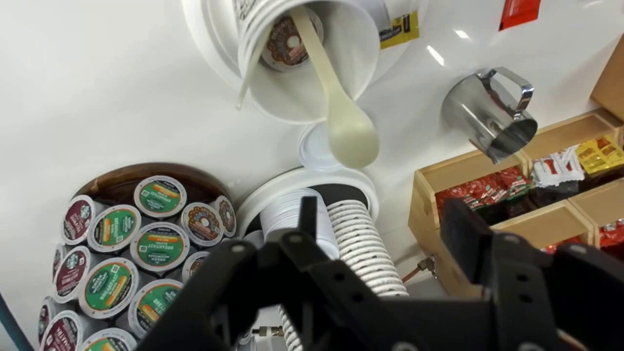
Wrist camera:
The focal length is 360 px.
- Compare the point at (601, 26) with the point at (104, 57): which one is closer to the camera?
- The point at (104, 57)
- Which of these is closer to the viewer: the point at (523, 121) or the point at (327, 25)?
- The point at (327, 25)
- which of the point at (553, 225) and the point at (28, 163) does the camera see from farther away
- The point at (553, 225)
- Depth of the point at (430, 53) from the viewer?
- Around 41.8 cm
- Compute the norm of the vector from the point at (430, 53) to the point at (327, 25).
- Around 19.0 cm
